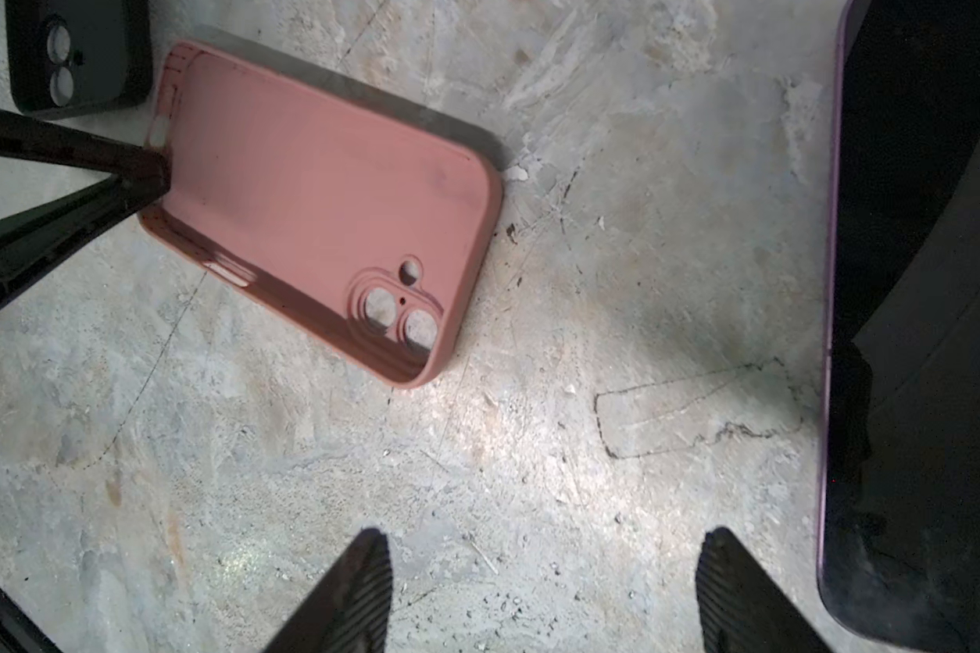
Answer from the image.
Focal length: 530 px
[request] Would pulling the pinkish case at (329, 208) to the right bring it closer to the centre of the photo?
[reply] yes
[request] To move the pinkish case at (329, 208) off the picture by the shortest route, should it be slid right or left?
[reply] left
